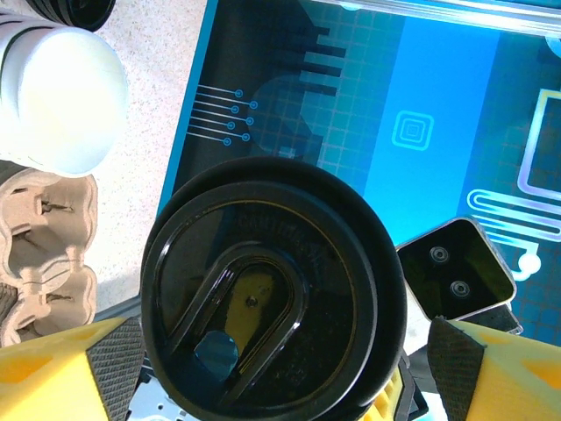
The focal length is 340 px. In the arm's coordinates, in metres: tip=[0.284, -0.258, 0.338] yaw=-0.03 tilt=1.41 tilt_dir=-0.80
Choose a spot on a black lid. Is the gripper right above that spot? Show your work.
Black lid: pixel (272, 298)
Spot straight below the gripper: (285, 335)
Gap right in the picture: about 0.009 m (measured in the arm's xy plane; from this camera angle, the point appears left of the landing spot)
Gap up in the picture: about -0.002 m
Picture right, in the arm's axes = (cos(yaw), sin(yaw)) = (cos(-0.03), sin(-0.03)) = (1.000, -0.030)
Picture up, in the arm's axes = (-sin(yaw), cos(yaw)) = (0.030, 1.000)
Move = gap right * picture right + gap up * picture up = 0.009 * (1.000, -0.030) + (-0.002) * (0.030, 1.000) = (0.009, -0.002) m
Target = tip + move = (0.284, -0.258) + (0.009, -0.002) = (0.293, -0.260) m
Length of the move = sqrt(0.009^2 + (-0.002)^2) = 0.009 m
Lined up (within 0.02 m)? 0.009 < 0.02, so yes
